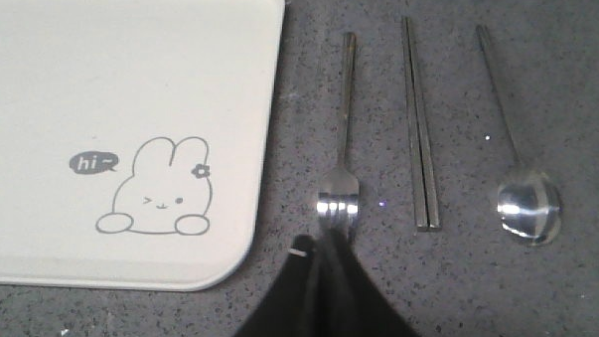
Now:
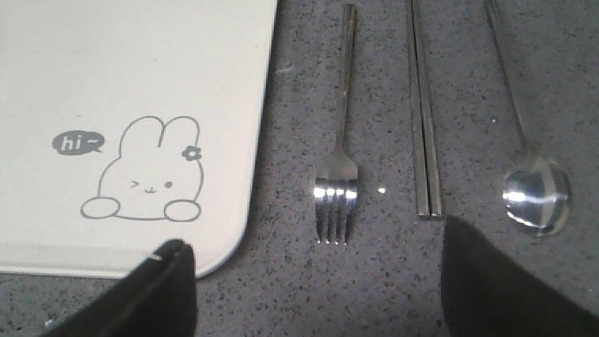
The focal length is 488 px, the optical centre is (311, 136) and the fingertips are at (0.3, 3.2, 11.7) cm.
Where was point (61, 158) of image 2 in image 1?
[77, 177]
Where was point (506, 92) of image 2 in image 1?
[498, 112]
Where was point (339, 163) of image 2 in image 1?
[341, 179]
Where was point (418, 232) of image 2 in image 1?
[417, 242]
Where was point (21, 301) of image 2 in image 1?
[38, 312]
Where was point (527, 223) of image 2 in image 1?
[522, 233]
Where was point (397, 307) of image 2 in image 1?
[398, 314]
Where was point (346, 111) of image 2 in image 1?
[347, 130]
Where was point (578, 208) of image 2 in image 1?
[569, 218]
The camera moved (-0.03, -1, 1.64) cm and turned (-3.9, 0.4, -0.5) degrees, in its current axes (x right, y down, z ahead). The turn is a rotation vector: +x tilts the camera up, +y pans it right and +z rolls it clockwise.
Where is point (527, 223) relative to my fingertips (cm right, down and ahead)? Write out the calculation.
In image 1: (522, 233)
Lens distortion: small
Without the rotation = (522, 233) rotated by (3.9, -0.4, 0.5) degrees = (515, 200)
Parallax in y = 200 − 223 = -23 px
Pixels from centre = 200 − 136 = 64 px
Depth = (focal length × move down − pixels from centre × move ahead) ÷ parallax = (488 × (-1) − 64 × 1.64) ÷ (-23) = (-488 − 104.96) ÷ (-23) = -592.96 ÷ (-23) = 25.8 cm
Right of the camera ≈ 11.3 cm
Down from the camera ≈ 4.5 cm
From the fingertips = (right, down, depth) − fingertips = (11.3, 4.5, 25.8) − (0.3, 3.2, 11.7) = (11.0, 1.3, 14.1) cm
Between the fingers? no
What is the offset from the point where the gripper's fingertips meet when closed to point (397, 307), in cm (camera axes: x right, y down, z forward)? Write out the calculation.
In image 1: (398, 314)
Lens distortion: small
Without the rotation = (398, 314) rotated by (3.9, -0.4, 0.5) degrees = (391, 278)
Parallax in y = 278 − 307 = -29 px
Pixels from centre = 278 − 136 = 142 px
Depth = (focal length × move down − pixels from centre × move ahead) ÷ parallax = (488 × (-1) − 142 × 1.64) ÷ (-29) = (-488 − 232.88) ÷ (-29) = -720.88 ÷ (-29) = 24.9 cm
Right of the camera = (x − centre x) × depth ÷ focal length = (397 − 311) × 24.9 ÷ 488 = 4.4 cm
Down from the camera = (y − centre y) × depth ÷ focal length = (307 − 136) × 24.9 ÷ 488 = 8.7 cm
From the fingertips = (right, down, depth) − fingertips = (4.4, 8.7, 24.9) − (0.3, 3.2, 11.7) = (4.1, 5.5, 13.2) cm
Between the fingers? no
